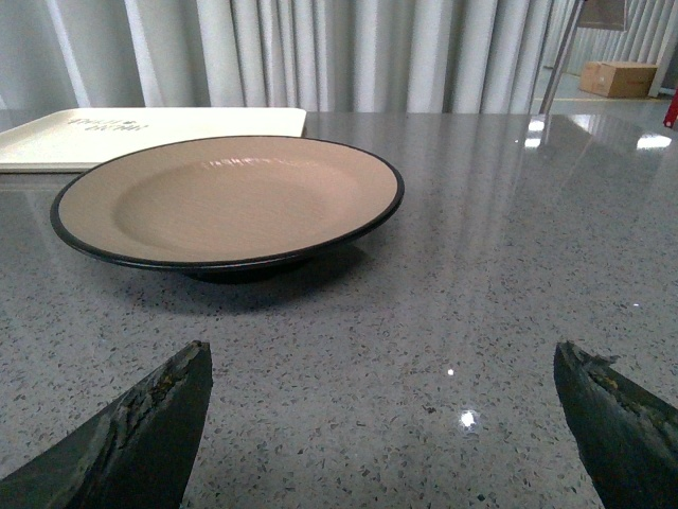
Range to the plate at (x=228, y=195)? Give it in inches.
It's 13.2 inches away.
Range to the spot at pixel (x=232, y=73)? Give it in inches.
It's 26.5 inches away.
Range to the spot at pixel (x=451, y=108)? Give it in inches.
It's 28.6 inches away.
Range to the spot at pixel (x=102, y=418)? Give it in inches.
It's 2.8 inches away.
